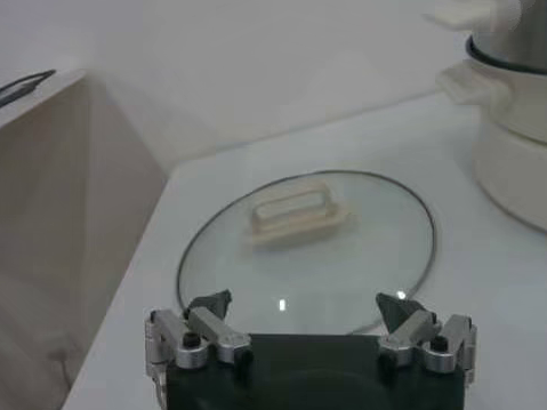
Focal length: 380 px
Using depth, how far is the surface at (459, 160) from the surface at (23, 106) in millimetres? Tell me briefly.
About 536 millimetres apart.
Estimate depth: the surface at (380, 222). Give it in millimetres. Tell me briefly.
I'd say 402 millimetres.
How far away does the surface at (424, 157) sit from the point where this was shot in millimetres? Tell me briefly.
479 millimetres from the camera.
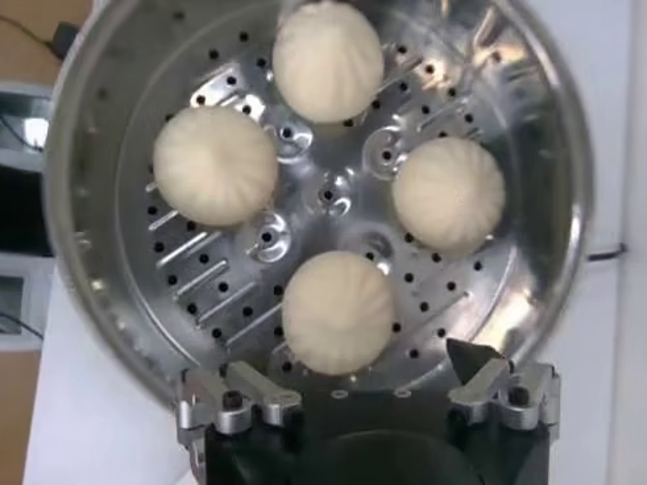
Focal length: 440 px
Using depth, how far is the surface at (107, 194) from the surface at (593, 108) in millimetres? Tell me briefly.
About 496 millimetres apart.
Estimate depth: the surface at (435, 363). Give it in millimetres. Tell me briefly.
I'd say 299 millimetres.
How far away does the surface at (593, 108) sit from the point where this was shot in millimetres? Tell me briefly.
475 millimetres from the camera.
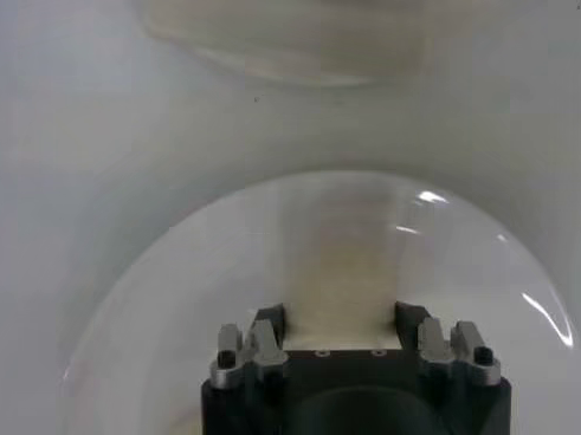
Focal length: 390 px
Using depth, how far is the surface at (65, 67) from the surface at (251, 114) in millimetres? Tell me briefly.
About 110 millimetres apart.
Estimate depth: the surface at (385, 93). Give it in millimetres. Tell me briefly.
I'd say 243 millimetres.
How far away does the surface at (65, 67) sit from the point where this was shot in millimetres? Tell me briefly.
238 millimetres from the camera.
